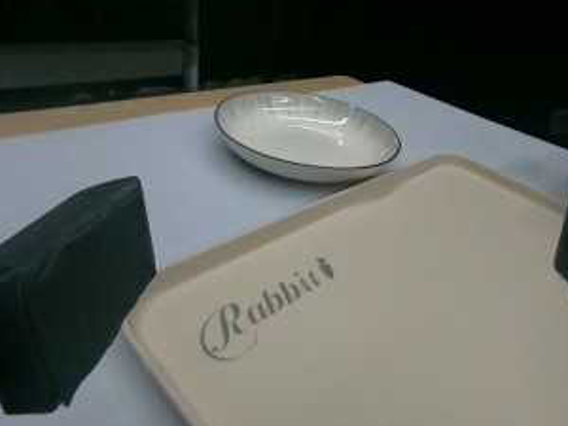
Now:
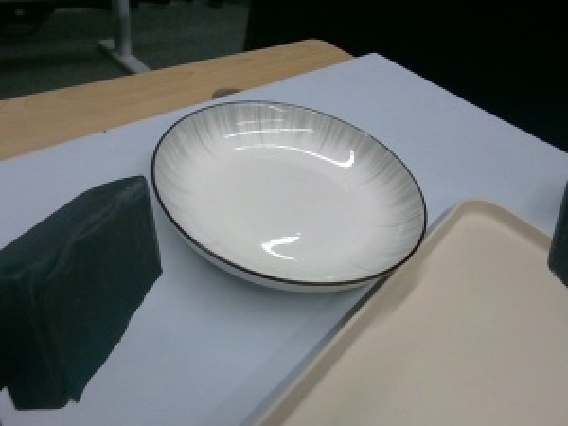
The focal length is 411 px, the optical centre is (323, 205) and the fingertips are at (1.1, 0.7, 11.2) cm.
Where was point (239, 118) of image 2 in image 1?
[272, 99]
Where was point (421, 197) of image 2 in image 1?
[396, 136]
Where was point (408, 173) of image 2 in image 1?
[386, 123]
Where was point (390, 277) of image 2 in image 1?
[370, 180]
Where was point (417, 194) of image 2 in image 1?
[391, 132]
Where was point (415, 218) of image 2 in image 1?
[391, 144]
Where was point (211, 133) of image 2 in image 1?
[253, 107]
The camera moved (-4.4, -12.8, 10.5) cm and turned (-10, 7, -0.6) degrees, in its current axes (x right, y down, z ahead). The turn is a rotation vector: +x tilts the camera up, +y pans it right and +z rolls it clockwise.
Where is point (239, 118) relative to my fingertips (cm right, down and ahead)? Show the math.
Match in image 1: (272, 99)
Lens distortion: small
With the camera's turn undone = (272, 99) rotated by (10, -7, 0.6) degrees = (216, 13)
Parallax in y = 13 − 118 = -105 px
Pixels from centre = 13 − 205 = -192 px
Depth = (focal length × move down − pixels from centre × move ahead) ÷ parallax = (411 × (-12.8) − (-192) × 10.5) ÷ (-105) = (-5260.8 − (-2016)) ÷ (-105) = -3244.8 ÷ (-105) = 30.9 cm
Right of the camera = (x − centre x) × depth ÷ focal length = (239 − 323) × 30.9 ÷ 411 = -6.3 cm
Down from the camera = (y − centre y) × depth ÷ focal length = (118 − 205) × 30.9 ÷ 411 = -6.5 cm
From the fingertips = (right, down, depth) − fingertips = (-6.3, -6.5, 30.9) − (1.1, 0.7, 11.2) = (-7.4, -7.2, 19.7) cm
Would closing now pinch that exact spot? no
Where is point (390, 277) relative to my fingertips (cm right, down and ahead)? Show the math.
Match in image 1: (370, 180)
Lens distortion: small
With the camera's turn undone = (370, 180) rotated by (10, -7, 0.6) degrees = (321, 107)
Parallax in y = 107 − 277 = -170 px
Pixels from centre = 107 − 205 = -98 px
Depth = (focal length × move down − pixels from centre × move ahead) ÷ parallax = (411 × (-12.8) − (-98) × 10.5) ÷ (-170) = (-5260.8 − (-1029)) ÷ (-170) = -4231.8 ÷ (-170) = 24.9 cm
Right of the camera = (x − centre x) × depth ÷ focal length = (390 − 323) × 24.9 ÷ 411 = 4.1 cm
Down from the camera = (y − centre y) × depth ÷ focal length = (277 − 205) × 24.9 ÷ 411 = 4.4 cm
From the fingertips = (right, down, depth) − fingertips = (4.1, 4.4, 24.9) − (1.1, 0.7, 11.2) = (3.0, 3.7, 13.7) cm
Would closing now pinch that exact spot? no
